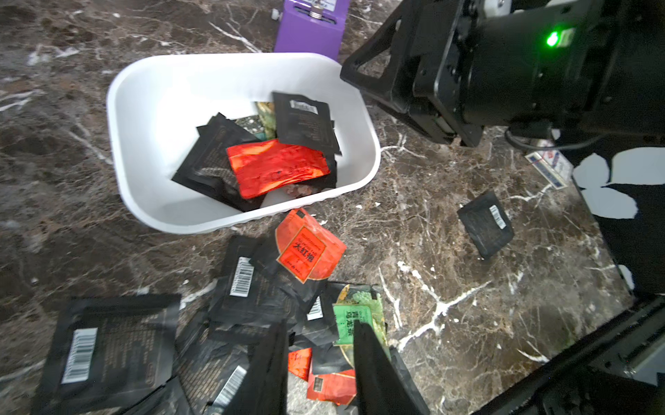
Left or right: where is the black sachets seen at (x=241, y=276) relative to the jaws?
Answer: left
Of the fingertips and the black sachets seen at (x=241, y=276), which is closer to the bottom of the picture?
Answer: The fingertips
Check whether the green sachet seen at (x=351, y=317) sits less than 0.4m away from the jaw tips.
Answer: Yes
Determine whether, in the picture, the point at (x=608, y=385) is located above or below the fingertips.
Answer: Below
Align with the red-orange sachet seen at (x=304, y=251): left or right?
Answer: left
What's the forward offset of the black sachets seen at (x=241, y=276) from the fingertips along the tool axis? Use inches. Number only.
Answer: 4.4
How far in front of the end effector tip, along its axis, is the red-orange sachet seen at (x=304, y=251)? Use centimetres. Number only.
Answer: 14.7
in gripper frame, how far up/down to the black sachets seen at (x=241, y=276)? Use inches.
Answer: down: 3.0
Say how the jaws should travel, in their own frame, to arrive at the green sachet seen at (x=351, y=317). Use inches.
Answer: right: 1.1; down: 5.2; forward: 4.4
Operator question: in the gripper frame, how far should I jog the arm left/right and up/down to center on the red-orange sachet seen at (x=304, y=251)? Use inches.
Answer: left: 1.0; down: 3.0
